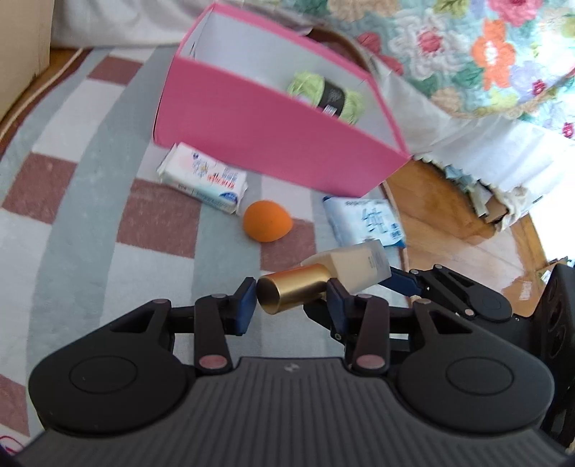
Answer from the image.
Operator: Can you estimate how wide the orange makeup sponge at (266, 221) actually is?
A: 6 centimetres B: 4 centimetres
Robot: B
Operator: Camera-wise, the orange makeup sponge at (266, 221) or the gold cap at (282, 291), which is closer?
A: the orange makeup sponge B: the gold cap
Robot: B
